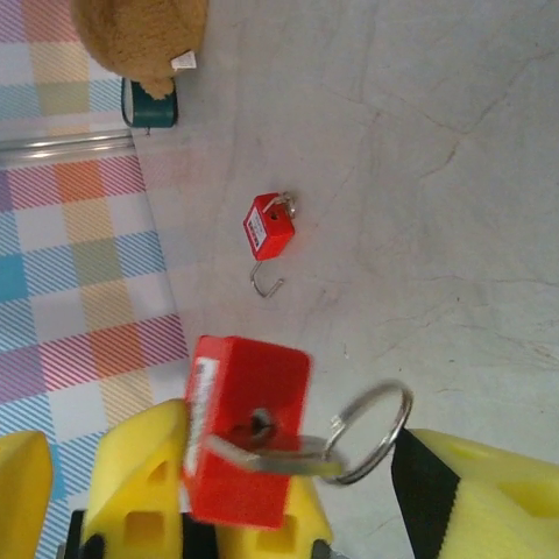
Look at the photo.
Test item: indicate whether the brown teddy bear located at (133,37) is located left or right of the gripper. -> Left
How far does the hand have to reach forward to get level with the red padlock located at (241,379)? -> 2.2 centimeters
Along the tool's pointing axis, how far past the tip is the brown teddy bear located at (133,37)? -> 41.4 centimeters
